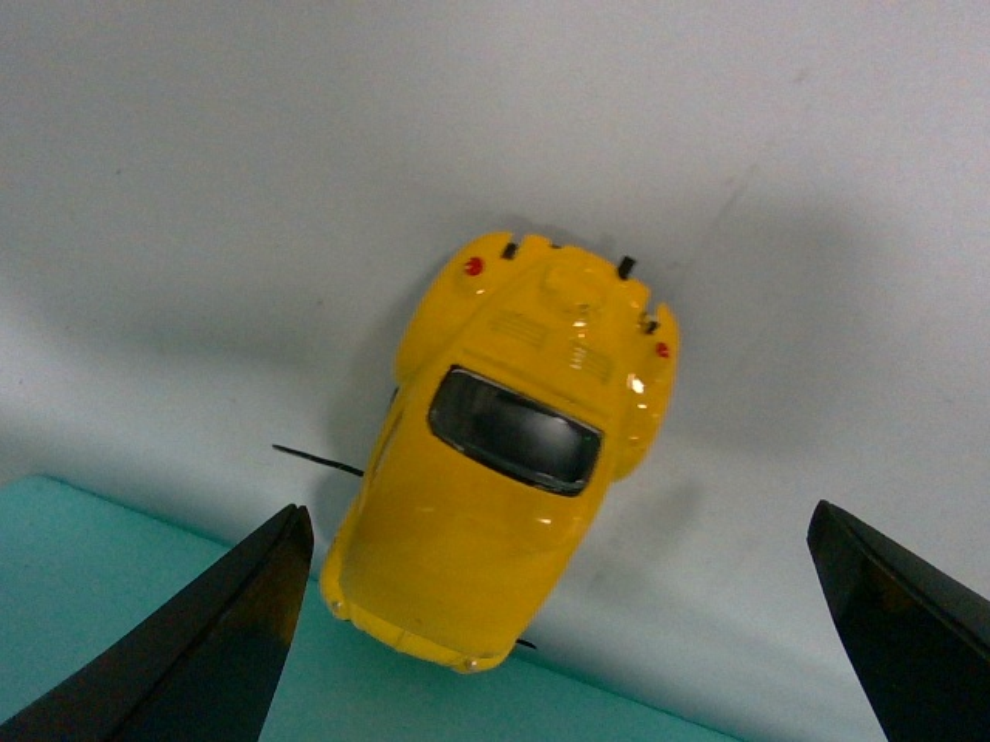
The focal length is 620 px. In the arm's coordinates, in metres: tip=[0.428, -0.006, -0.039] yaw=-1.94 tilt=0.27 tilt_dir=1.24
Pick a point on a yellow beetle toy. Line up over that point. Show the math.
Yellow beetle toy: at (511, 466)
Going straight down, the gripper lands at: (548, 509)
Error right in the picture ≈ -0.005 m
Error up in the picture ≈ 0.013 m
Picture right, in the arm's axes = (cos(yaw), sin(yaw)) = (cos(-1.94), sin(-1.94)) = (-0.361, -0.933)
Picture up, in the arm's axes = (-sin(yaw), cos(yaw)) = (0.933, -0.361)
Move = error right × picture right + error up × picture up = -0.005 × (-0.361, -0.933) + 0.013 × (0.933, -0.361) = (0.014, 0.000) m
Goal = tip + move = (0.428, -0.006) + (0.014, 0.000) = (0.442, -0.006) m
Length of the move = √(0.014² + 0.000²) = 0.014 m
Lined up before the move (within 0.02 m)? 0.014 < 0.02, so yes
